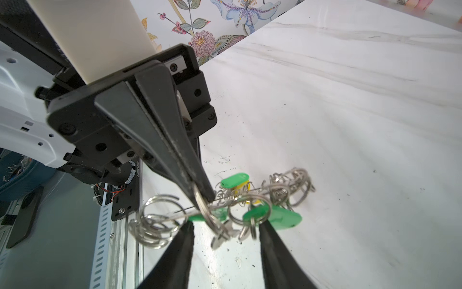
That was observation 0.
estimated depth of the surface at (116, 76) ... 104 mm
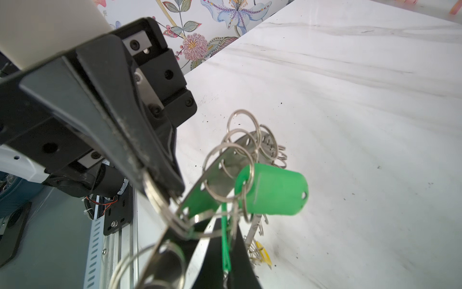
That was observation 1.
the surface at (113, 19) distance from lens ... 442 mm
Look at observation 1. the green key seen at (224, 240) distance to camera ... 75 mm
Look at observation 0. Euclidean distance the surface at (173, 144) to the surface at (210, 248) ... 263 mm
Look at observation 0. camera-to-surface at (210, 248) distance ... 274 mm
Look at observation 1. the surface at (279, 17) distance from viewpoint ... 500 mm
